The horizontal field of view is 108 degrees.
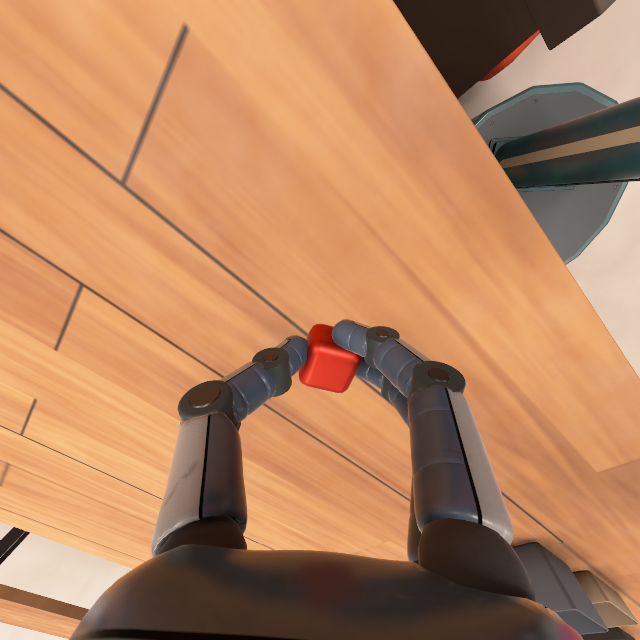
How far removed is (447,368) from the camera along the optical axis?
7.3 centimetres

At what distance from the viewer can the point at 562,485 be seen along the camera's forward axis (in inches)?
14.33

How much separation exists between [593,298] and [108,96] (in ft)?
5.187

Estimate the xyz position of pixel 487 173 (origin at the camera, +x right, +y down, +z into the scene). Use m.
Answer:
(0.135, -0.118, 0.186)

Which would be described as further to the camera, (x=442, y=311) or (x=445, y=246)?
(x=442, y=311)

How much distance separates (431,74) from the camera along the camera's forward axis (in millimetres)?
162

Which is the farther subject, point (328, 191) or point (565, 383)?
point (565, 383)

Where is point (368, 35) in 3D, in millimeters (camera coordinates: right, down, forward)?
(33, -193, 155)

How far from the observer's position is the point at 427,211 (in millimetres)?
201

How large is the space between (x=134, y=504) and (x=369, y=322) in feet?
2.157

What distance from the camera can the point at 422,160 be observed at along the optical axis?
0.606ft

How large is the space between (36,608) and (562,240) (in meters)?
2.768

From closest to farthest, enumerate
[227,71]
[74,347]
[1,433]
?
1. [227,71]
2. [74,347]
3. [1,433]

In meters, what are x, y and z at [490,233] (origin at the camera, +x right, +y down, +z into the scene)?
(0.153, -0.077, 0.206)

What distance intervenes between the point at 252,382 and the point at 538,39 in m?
1.212

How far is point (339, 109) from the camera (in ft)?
0.571

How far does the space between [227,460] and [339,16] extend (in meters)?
0.258

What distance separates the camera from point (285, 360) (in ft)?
0.314

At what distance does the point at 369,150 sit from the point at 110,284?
299 millimetres

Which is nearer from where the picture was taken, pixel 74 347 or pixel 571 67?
pixel 74 347

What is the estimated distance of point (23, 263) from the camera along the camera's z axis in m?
0.252

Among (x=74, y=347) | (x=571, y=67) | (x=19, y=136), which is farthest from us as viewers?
(x=571, y=67)

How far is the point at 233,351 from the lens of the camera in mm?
288
